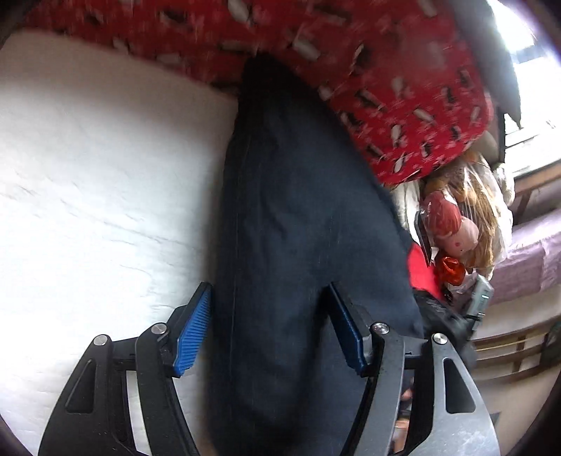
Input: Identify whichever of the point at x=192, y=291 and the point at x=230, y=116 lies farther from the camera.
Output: The point at x=230, y=116
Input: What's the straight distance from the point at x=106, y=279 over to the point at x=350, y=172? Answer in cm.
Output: Around 18.0 centimeters
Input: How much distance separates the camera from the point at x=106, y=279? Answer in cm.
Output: Around 8.9 centimeters
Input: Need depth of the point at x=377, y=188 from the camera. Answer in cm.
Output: Around 17.4 centimeters
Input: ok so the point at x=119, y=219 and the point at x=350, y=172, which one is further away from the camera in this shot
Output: The point at x=350, y=172
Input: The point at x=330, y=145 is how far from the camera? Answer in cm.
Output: Around 15.2 centimeters
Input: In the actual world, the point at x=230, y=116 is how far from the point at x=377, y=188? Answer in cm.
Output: Around 15.2 centimeters
